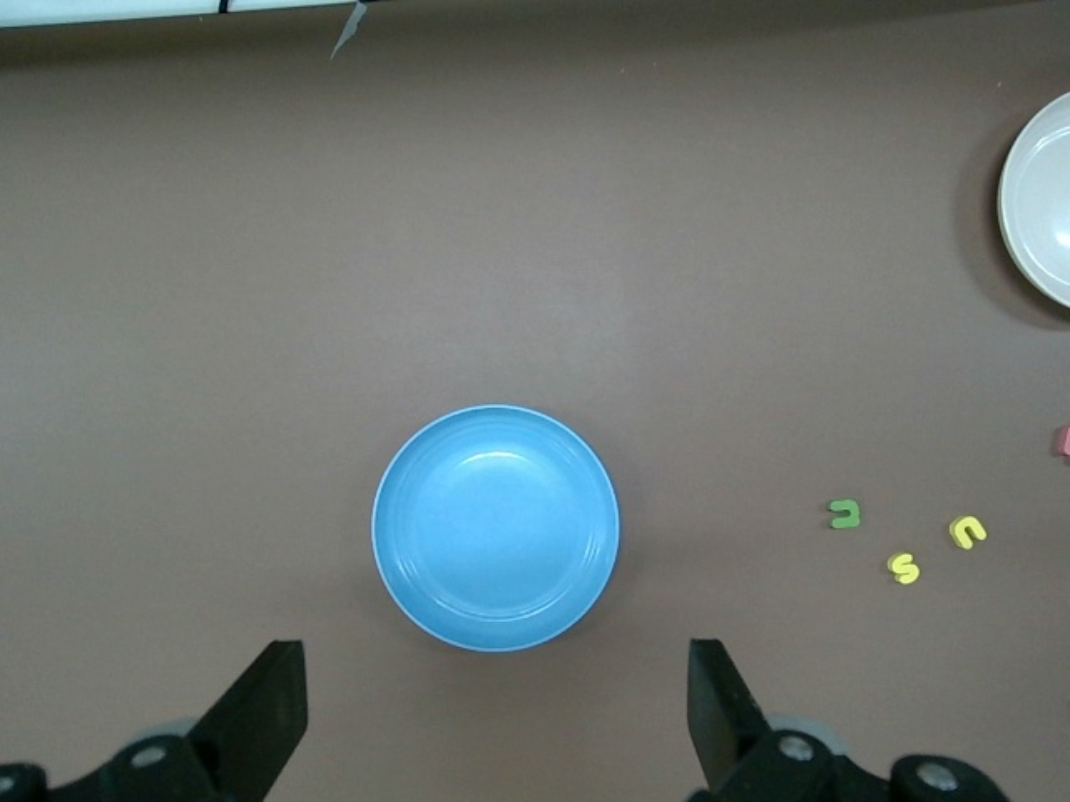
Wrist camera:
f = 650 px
To fit around the blue plate near [495, 522], the fingers should spread 19.8 centimeters.
From the viewpoint of this photo, the blue plate near [495, 522] is 53.8 centimeters away.
